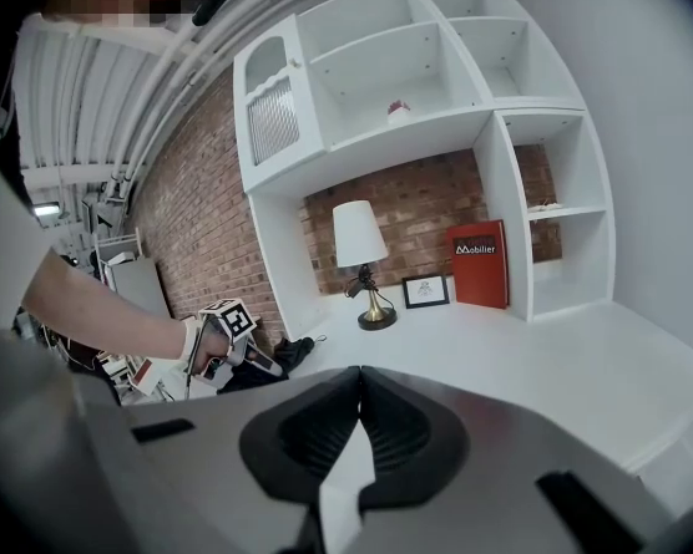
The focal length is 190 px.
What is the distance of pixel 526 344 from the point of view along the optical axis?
0.287 meters

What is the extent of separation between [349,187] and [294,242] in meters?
0.316

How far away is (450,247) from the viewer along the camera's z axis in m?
0.549

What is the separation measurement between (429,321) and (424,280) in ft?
0.538

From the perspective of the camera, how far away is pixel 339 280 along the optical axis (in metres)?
0.860

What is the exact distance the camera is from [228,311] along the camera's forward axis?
324mm

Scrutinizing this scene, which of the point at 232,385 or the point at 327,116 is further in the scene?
the point at 327,116

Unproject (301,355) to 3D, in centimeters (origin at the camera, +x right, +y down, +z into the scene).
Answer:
(-12.4, 21.0, 48.3)

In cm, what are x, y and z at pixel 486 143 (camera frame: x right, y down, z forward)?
(36.9, -36.0, 36.1)

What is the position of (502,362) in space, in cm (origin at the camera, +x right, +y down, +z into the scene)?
(29.8, 16.9, 27.6)

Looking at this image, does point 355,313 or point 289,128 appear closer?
point 289,128

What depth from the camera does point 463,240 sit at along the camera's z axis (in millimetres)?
506

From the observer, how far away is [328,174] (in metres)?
0.577

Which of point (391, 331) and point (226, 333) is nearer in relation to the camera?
point (226, 333)

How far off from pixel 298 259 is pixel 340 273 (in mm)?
207

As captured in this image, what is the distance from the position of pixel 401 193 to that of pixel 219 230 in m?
1.135

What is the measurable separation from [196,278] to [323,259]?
1265 mm

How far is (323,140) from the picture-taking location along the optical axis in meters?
0.405

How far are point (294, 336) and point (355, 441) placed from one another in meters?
0.450

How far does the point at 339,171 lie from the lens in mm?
565

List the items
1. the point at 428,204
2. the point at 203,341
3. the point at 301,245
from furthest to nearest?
the point at 301,245 → the point at 428,204 → the point at 203,341

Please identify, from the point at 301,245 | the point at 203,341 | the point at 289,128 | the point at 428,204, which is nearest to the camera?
the point at 203,341

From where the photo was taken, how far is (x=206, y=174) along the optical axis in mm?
1063
